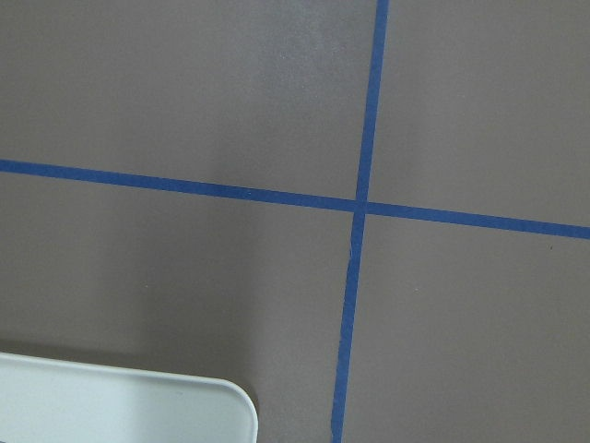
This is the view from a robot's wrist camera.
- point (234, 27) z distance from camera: 14 inches
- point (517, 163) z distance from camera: 14 inches
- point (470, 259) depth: 14 inches
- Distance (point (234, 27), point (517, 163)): 11 inches
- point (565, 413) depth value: 14 inches
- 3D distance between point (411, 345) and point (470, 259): 3 inches
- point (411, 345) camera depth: 14 inches
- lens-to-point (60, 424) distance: 13 inches
